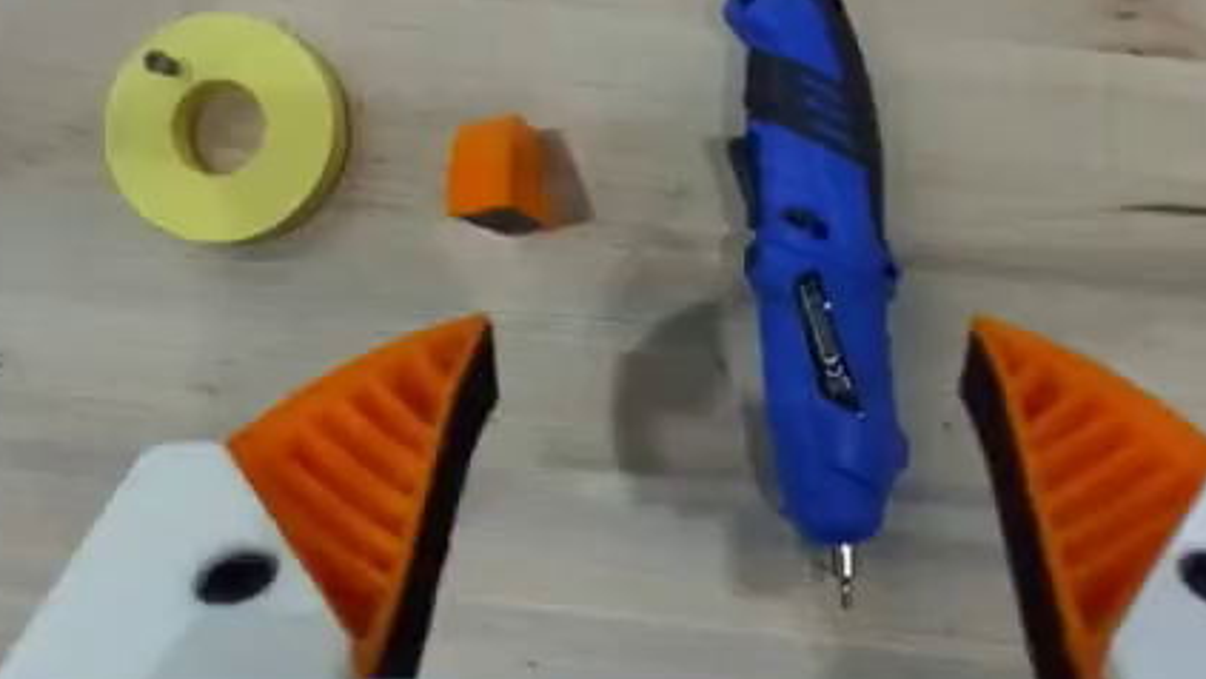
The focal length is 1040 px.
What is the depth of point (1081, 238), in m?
0.41
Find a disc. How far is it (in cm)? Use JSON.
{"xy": [220, 126], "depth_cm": 41.6}
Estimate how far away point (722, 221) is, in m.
0.41
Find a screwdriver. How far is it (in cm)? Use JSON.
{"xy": [808, 269], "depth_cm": 37.1}
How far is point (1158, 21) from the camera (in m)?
0.41
